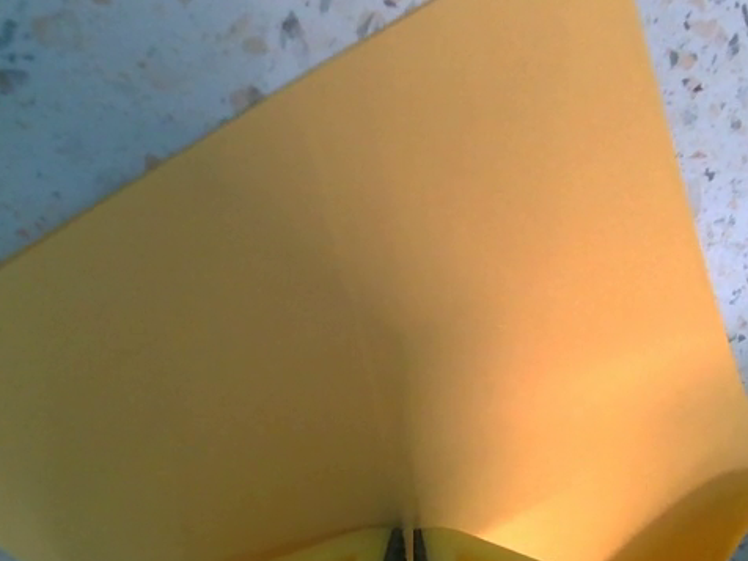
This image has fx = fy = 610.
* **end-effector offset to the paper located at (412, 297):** 0 cm to the right, 4 cm up, 0 cm forward.
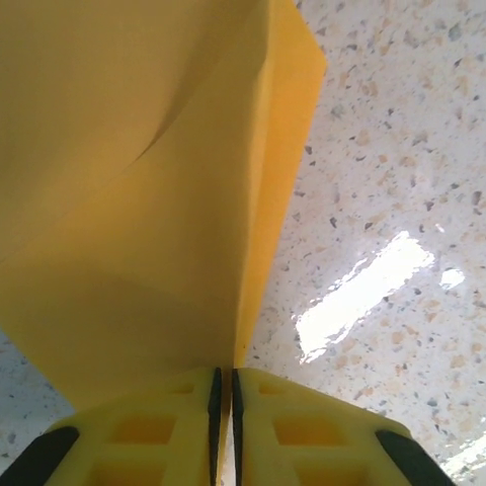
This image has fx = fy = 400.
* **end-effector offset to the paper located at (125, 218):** 2 cm to the left, 4 cm up, 2 cm forward.
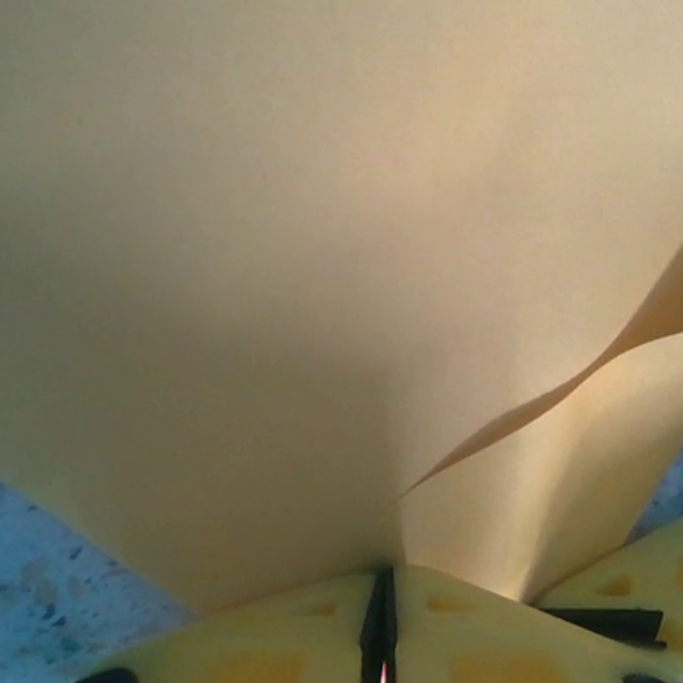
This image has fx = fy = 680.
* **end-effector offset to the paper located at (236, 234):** 1 cm to the left, 5 cm up, 1 cm back.
